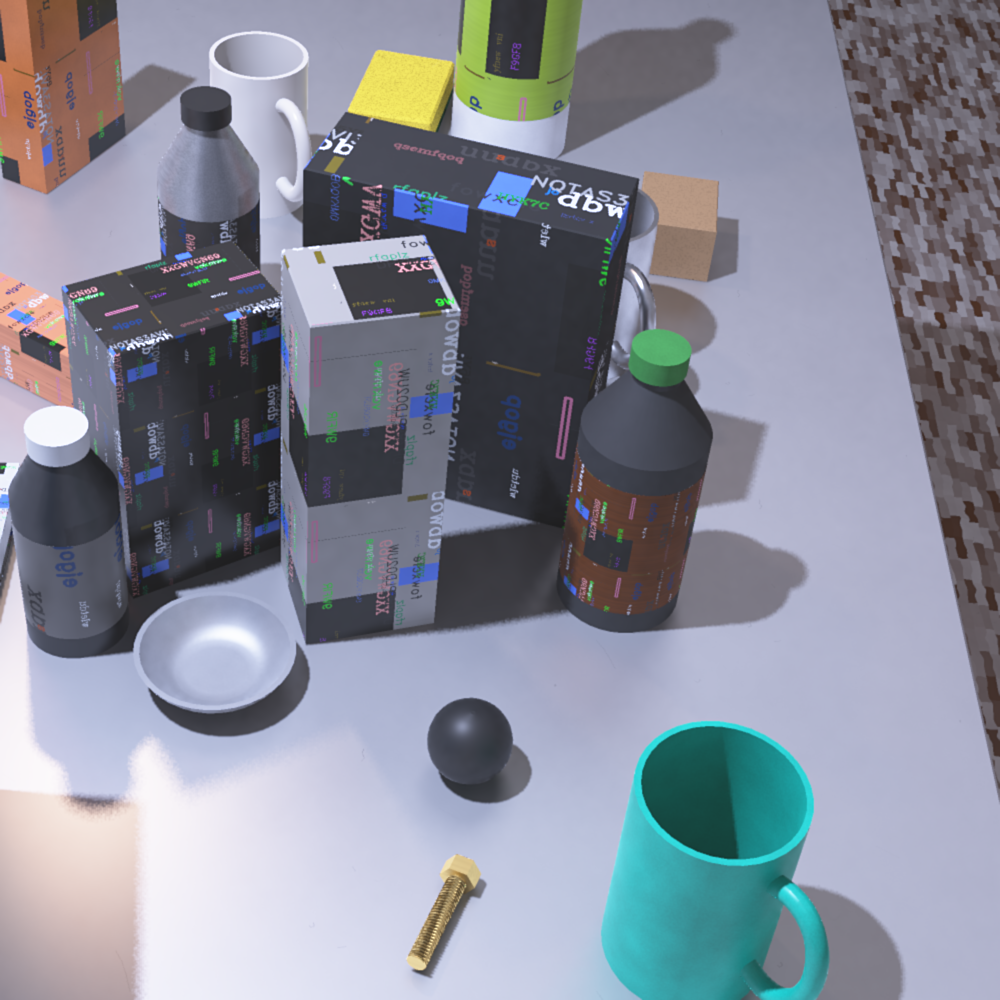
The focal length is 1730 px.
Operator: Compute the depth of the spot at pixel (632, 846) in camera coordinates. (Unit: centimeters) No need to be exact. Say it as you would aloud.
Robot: Seventy-four centimetres.
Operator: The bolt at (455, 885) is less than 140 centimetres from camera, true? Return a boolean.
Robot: True
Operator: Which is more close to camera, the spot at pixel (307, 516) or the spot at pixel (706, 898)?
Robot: The spot at pixel (706, 898).
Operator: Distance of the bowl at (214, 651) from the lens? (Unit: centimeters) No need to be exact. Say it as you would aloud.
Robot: Ninety-one centimetres.
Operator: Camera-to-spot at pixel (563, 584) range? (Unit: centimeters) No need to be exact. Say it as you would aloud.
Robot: Ninety-six centimetres.
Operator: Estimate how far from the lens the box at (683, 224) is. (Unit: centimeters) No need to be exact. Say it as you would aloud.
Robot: One hundred nineteen centimetres.
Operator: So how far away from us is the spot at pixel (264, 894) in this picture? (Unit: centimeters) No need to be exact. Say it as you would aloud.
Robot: Eighty-one centimetres.
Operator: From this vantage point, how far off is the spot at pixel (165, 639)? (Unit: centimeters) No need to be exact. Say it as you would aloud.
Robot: Ninety-one centimetres.
